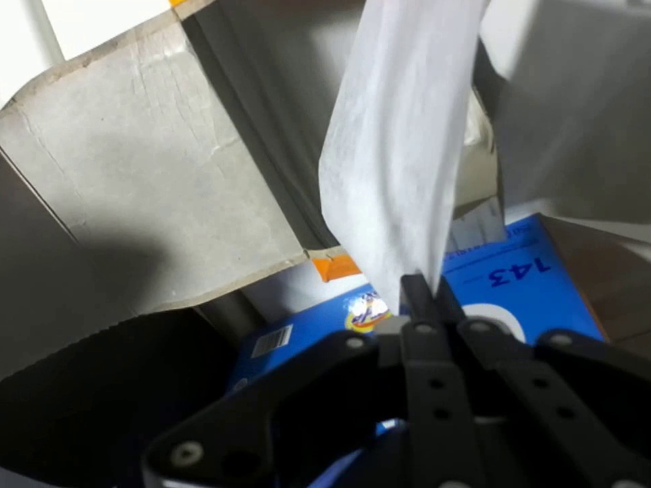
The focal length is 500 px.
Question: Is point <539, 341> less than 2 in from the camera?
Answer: No.

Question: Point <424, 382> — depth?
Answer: 9.8 cm.

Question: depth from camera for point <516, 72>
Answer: 33.4 cm.

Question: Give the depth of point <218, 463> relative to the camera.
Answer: 8.5 cm.

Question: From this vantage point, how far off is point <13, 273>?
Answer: 27.4 cm.

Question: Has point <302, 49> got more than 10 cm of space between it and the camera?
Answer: Yes.

